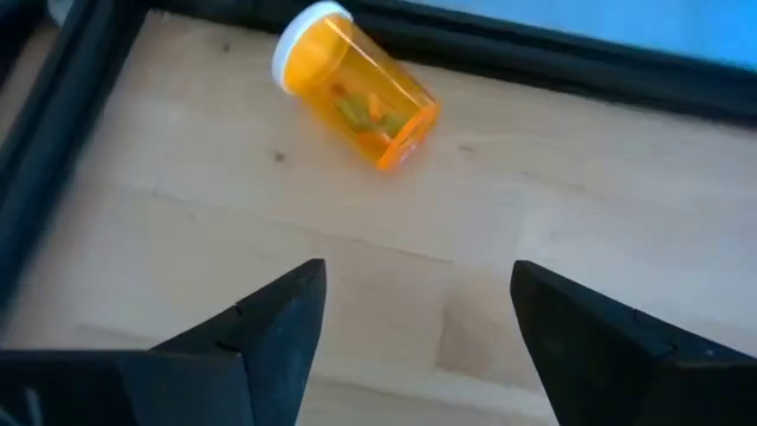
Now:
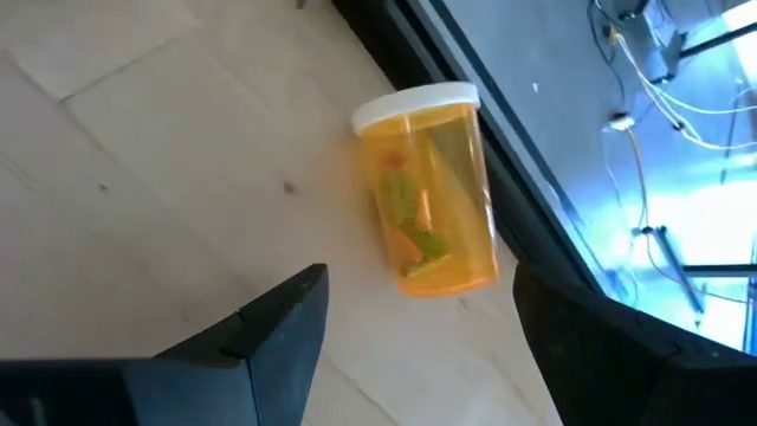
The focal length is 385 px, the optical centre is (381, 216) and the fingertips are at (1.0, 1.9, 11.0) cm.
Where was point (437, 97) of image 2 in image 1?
[301, 27]
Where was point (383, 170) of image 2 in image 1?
[331, 102]
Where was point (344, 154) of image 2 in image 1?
[305, 109]
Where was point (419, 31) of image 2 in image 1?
out of view
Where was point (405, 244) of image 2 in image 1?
[372, 139]
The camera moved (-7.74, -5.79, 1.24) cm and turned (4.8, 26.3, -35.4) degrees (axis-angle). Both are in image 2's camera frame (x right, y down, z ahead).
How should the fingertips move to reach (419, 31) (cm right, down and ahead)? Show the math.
Match in image 1: out of view, so can't triangulate
Estimated depth ≈ 15.7 cm
Right of the camera = (x - centre x) * depth / focal length = (419 - 381) * 15.7 / 385 = 1.5 cm
Down from the camera = (y - centre y) * depth / focal length = (31 - 216) * 15.7 / 385 = -7.5 cm
From the fingertips = (right, down, depth) - fingertips = (1.5, -7.5, 15.7) - (1.0, 1.9, 11.0) = (0.5, -9.4, 4.7) cm
Between the fingers? no
